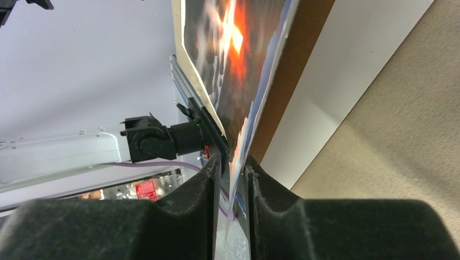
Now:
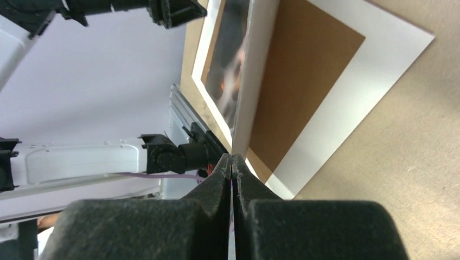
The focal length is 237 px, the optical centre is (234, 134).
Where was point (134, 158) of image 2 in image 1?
[114, 147]
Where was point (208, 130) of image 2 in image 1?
[202, 106]
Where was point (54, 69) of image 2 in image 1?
[39, 54]
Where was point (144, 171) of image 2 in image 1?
[129, 160]
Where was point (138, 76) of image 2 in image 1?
[130, 51]
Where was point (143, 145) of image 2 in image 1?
[122, 132]
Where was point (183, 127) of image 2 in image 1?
[183, 103]
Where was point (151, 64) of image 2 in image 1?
[142, 35]
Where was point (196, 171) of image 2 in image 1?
[197, 153]
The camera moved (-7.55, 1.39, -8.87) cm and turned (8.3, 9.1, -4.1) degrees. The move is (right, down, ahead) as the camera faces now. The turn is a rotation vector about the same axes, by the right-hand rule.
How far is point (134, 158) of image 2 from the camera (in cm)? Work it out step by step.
Match in image 1: (114, 147)
Lens distortion: small
With the camera's turn undone = (114, 147) rotated by (-8.3, -9.1, 4.1) degrees = (57, 174)
Shift in x = 57 − 134 = -77 px
Pixels from centre = 57 − 234 = -177 px
Depth = (focal length × move right − pixels from centre × move ahead) / shift = (237 × (-7.55) − (-177) × (-8.87)) / (-77) = (-1789.35 − 1569.99) / (-77) = -3359.34 / (-77) = 43.6 cm
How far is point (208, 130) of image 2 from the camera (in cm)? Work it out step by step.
Match in image 1: (202, 106)
Lens distortion: small
With the camera's turn undone = (202, 106) rotated by (-8.3, -9.1, 4.1) degrees = (164, 136)
Shift in x = 164 − 208 = -44 px
Pixels from centre = 164 − 234 = -70 px
Depth = (focal length × move right − pixels from centre × move ahead) / shift = (237 × (-7.55) − (-70) × (-8.87)) / (-44) = (-1789.35 − 620.9) / (-44) = -2410.25 / (-44) = 54.8 cm
